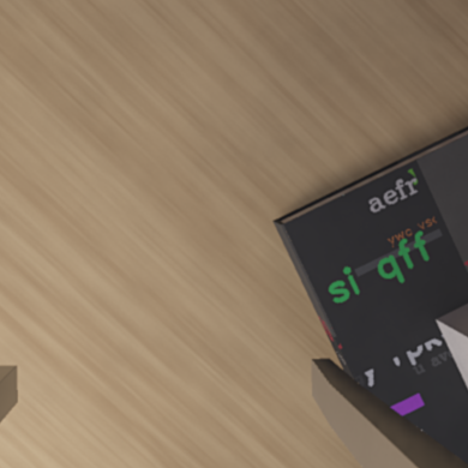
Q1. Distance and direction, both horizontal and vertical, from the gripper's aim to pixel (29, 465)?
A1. 7.7 cm to the left, 8.3 cm down

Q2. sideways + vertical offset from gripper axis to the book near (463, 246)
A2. 14.0 cm to the right, 3.4 cm up

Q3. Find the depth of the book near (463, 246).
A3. 24.3 cm

